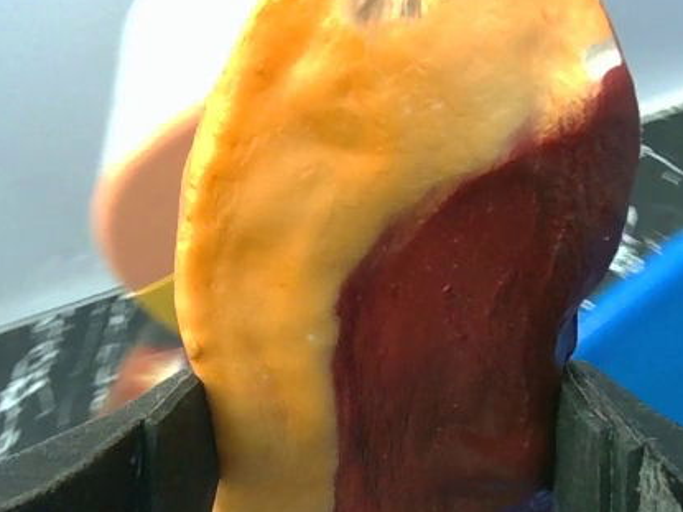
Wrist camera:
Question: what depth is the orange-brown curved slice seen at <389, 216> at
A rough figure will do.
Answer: 4 in

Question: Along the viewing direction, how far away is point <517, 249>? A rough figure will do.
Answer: 4 in

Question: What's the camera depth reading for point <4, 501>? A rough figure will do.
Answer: 3 in

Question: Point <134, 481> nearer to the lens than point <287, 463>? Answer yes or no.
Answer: yes

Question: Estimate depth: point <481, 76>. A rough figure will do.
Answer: 4 in

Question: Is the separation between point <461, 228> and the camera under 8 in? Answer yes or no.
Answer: yes

